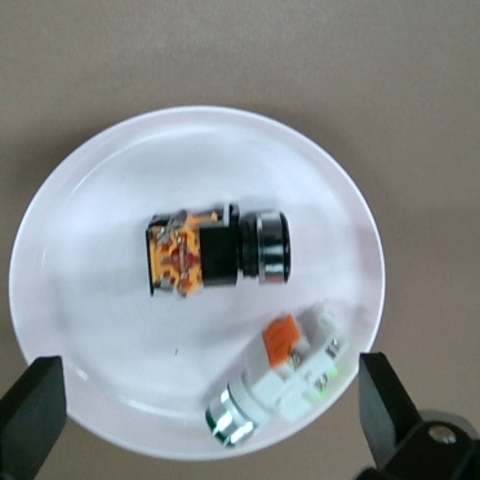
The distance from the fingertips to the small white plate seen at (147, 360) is 11.5 cm.
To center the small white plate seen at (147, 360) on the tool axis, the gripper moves 4.0 cm left and 4.7 cm down.
